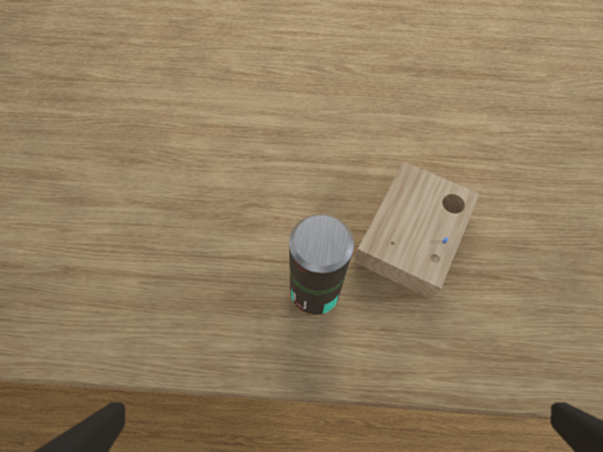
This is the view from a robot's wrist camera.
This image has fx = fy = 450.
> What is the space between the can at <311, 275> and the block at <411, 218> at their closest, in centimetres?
2.9 cm
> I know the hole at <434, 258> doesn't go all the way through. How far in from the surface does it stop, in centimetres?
0.3 cm
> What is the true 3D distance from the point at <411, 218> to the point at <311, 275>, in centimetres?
17.0 cm
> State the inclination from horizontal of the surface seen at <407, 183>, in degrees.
0°
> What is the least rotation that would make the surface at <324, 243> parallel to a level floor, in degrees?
0°
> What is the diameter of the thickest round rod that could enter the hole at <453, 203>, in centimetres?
2.5 cm
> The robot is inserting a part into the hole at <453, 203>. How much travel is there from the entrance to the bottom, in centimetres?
2.4 cm
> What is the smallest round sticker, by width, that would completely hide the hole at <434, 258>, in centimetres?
1.0 cm
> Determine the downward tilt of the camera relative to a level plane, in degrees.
64°
